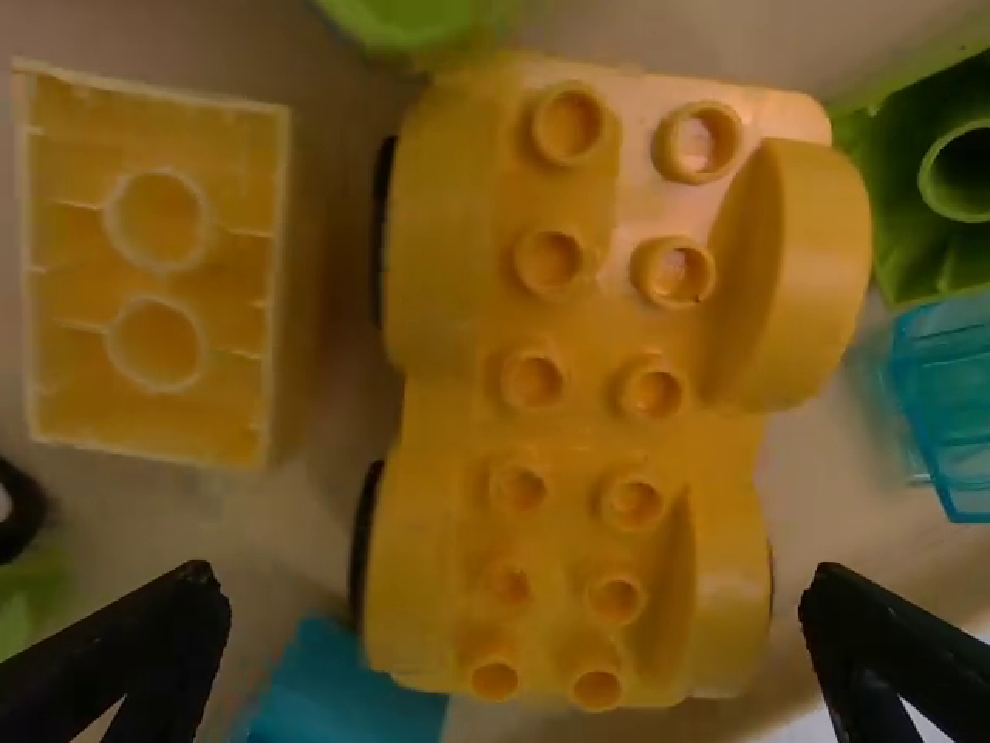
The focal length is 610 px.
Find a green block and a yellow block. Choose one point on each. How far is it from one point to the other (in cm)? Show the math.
Green block: at (928, 231), depth ≈ 9.0 cm
Yellow block: at (225, 262), depth ≈ 7.8 cm
Difference in the image plane ≈ 10.0 cm
Depth difference = 9.0 - 7.8 = 1.2 cm
Total distance = sqrt(difference in the image plane^2 + depth difference^2) = sqrt(10.0^2 + 1.2^2) = 10.1 cm
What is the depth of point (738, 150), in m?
0.07
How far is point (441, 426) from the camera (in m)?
0.09
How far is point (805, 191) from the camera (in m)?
0.07
